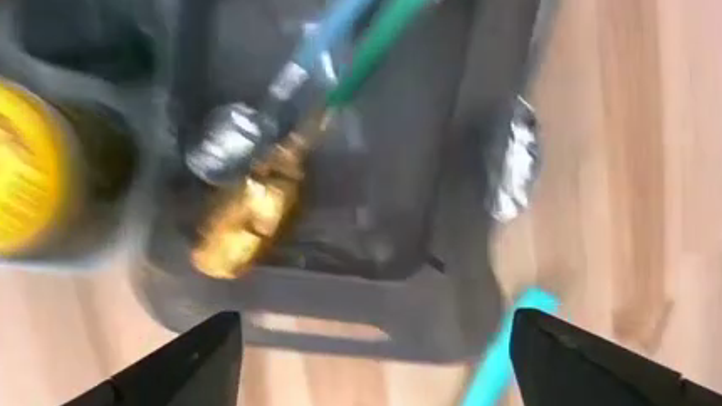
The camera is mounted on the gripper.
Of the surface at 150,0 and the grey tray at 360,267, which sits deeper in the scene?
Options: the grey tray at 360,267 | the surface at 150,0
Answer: the grey tray at 360,267
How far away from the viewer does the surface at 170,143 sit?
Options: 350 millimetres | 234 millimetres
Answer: 234 millimetres
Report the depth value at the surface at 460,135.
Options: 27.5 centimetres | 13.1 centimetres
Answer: 27.5 centimetres
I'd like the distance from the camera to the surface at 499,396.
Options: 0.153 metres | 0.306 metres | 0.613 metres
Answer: 0.306 metres
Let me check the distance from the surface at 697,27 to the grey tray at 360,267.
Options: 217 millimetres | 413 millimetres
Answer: 217 millimetres
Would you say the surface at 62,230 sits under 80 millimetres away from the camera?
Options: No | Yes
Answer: No
